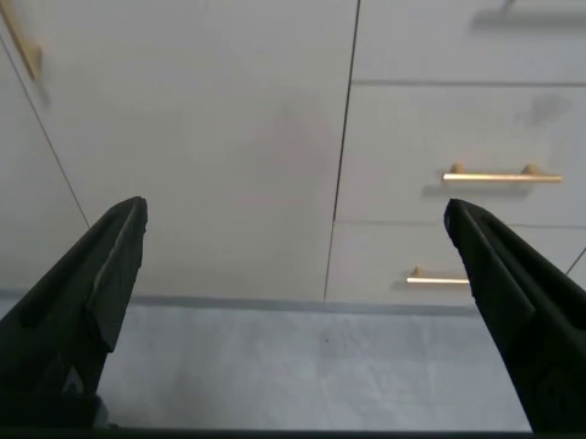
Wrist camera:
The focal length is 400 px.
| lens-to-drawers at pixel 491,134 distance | 47.4 cm. |
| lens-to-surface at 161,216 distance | 57.0 cm. |
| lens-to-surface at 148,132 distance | 47.3 cm. |
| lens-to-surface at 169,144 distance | 48.5 cm. |
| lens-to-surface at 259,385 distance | 69.7 cm. |
